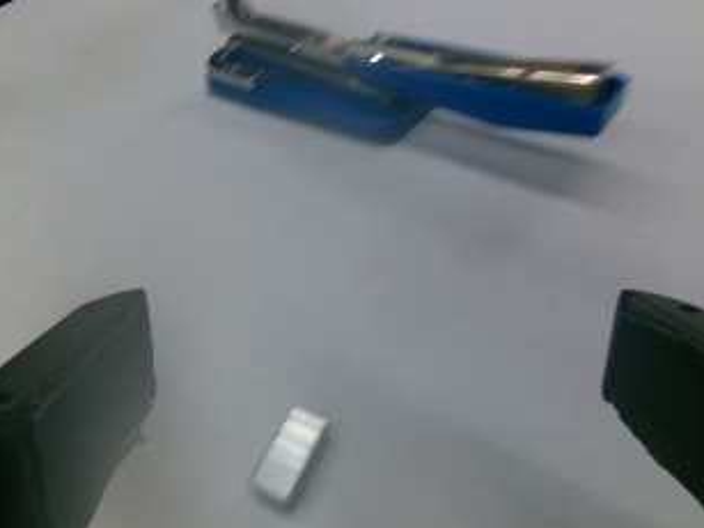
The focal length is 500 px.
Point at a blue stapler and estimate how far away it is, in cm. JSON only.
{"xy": [358, 86], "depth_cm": 22.8}
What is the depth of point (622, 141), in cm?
20.1
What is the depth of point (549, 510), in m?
0.12
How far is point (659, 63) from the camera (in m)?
0.23
